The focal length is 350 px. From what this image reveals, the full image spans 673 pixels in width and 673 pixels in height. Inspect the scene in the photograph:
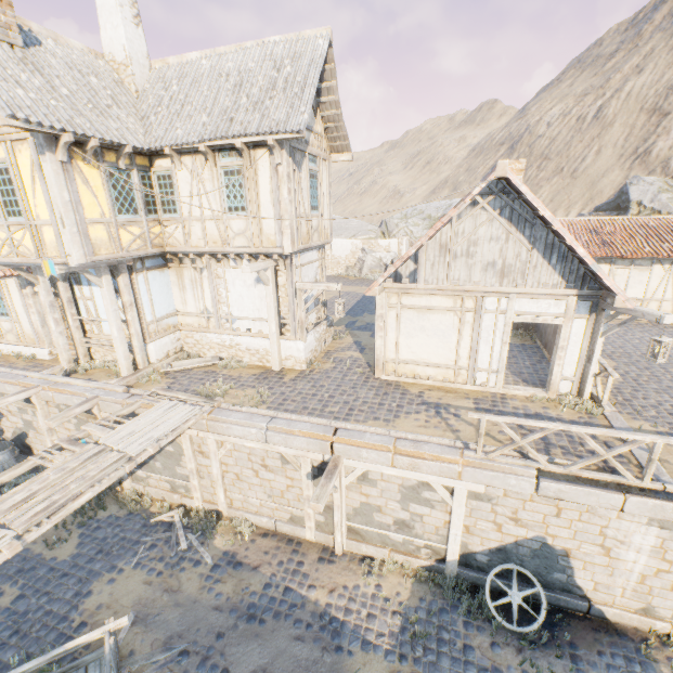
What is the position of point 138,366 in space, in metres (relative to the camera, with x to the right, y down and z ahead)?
(-6.78, 1.04, 11.81)

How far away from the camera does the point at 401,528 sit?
27.7 feet

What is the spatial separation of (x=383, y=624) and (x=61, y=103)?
46.4 feet

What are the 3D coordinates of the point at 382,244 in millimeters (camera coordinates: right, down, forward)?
(3711, -7533, 28414)

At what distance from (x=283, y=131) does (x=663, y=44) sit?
248 feet

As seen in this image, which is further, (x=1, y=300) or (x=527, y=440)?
(x=1, y=300)

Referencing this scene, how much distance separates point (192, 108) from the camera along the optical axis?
10.4 meters

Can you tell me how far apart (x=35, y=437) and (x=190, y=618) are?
355 inches

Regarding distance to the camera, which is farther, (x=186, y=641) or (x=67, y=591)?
(x=67, y=591)

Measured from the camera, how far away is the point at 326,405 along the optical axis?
9724 millimetres

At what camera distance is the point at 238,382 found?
36.9 ft

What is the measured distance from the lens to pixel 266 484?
9.39m

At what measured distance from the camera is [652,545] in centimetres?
671

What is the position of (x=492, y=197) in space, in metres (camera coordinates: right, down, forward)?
(3.85, -3.42, 8.59)

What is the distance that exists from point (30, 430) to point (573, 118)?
74.2m

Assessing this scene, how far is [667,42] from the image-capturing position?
168 feet

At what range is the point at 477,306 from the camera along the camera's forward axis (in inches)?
379

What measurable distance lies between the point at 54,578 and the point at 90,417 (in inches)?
155

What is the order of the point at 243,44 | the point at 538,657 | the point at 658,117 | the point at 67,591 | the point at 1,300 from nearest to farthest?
the point at 538,657 < the point at 67,591 < the point at 243,44 < the point at 1,300 < the point at 658,117

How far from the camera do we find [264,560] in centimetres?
889

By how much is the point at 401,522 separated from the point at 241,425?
464 centimetres

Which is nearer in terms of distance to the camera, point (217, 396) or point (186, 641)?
point (186, 641)

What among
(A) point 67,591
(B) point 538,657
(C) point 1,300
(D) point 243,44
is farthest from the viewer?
(C) point 1,300
